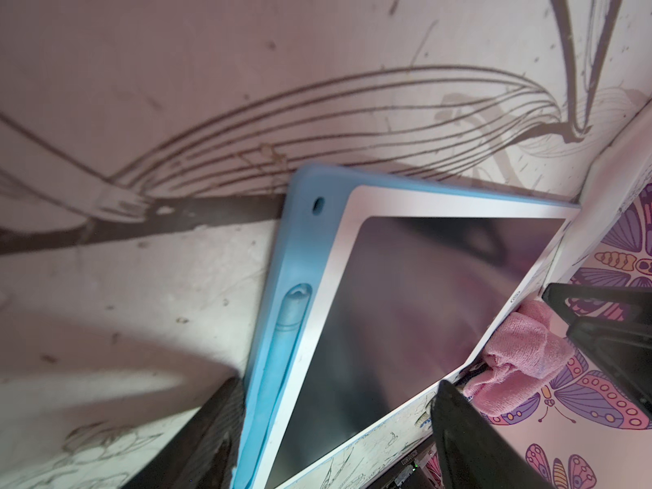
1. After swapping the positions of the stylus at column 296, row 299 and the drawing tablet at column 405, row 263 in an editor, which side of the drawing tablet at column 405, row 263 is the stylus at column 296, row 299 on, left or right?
Right
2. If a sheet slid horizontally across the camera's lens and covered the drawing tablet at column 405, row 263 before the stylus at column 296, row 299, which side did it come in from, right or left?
Right
